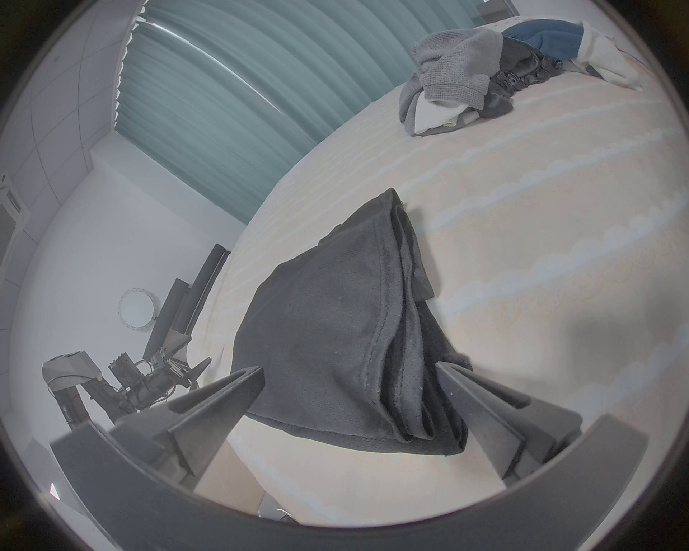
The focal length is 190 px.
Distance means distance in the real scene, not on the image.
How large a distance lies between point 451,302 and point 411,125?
305 mm

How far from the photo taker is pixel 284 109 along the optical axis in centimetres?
113.8

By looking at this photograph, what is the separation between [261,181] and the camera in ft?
5.917

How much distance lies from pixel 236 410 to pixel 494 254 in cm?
17.0

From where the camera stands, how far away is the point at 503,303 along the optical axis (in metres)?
0.087

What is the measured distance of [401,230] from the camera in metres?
0.136

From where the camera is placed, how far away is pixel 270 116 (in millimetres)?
1194

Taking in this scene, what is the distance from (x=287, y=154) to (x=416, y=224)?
1807 mm

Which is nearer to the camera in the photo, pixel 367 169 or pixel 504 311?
pixel 504 311

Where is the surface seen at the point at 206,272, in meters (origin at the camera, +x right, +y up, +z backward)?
(-1.712, 0.039, -1.987)

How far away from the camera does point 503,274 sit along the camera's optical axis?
9.4cm

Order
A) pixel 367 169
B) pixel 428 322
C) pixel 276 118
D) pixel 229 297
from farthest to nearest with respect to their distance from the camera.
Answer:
pixel 276 118 → pixel 229 297 → pixel 367 169 → pixel 428 322

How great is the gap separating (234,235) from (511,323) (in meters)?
2.798

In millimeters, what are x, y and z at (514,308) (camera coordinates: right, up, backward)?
(95, -18, -81)

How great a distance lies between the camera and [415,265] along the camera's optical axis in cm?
12.4

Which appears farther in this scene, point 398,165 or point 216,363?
point 216,363

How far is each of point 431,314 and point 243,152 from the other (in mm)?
2145

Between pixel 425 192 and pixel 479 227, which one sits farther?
pixel 425 192

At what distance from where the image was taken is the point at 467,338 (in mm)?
93

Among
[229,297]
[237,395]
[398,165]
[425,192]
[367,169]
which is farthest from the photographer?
[229,297]

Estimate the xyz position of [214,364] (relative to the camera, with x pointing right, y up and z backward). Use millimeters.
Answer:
(-305, -208, -358)

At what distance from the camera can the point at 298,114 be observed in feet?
3.846

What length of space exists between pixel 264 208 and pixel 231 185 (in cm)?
136.7
